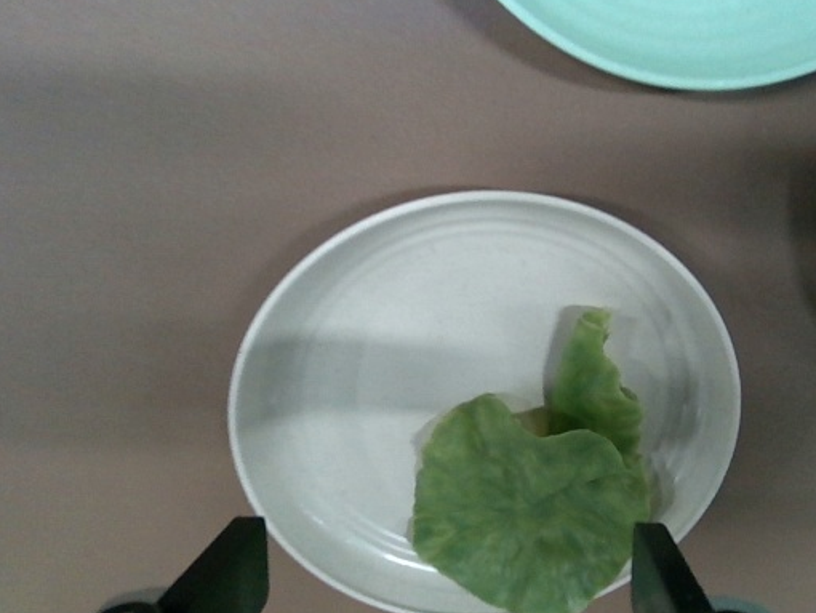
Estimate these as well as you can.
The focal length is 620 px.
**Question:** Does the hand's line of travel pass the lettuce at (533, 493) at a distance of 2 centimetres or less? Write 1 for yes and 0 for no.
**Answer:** 0

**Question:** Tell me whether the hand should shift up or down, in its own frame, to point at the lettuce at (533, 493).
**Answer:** down

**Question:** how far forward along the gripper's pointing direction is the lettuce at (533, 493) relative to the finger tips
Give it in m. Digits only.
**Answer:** 0.097

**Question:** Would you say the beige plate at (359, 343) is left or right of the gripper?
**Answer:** left

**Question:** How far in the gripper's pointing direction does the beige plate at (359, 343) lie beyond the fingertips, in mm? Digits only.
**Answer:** 84

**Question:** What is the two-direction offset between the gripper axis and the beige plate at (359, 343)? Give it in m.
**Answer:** 0.041 to the left, then 0.045 up

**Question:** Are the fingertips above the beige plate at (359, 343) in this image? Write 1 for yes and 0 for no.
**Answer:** 0

